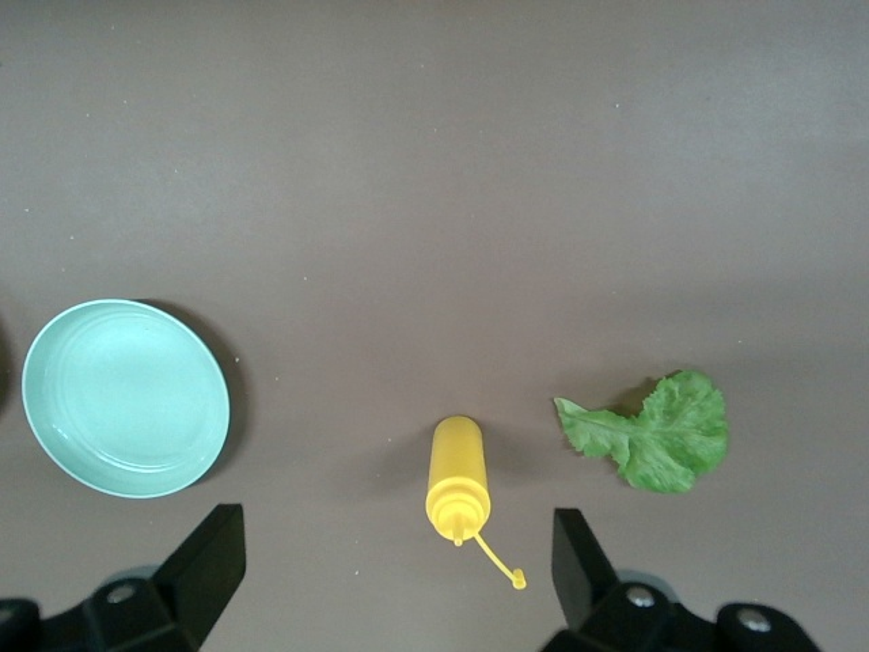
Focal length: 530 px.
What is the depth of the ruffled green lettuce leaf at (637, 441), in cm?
50.5
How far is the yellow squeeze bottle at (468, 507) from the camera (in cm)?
38.3
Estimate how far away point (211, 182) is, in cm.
47.6
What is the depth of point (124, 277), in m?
0.50
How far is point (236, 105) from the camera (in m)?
0.46
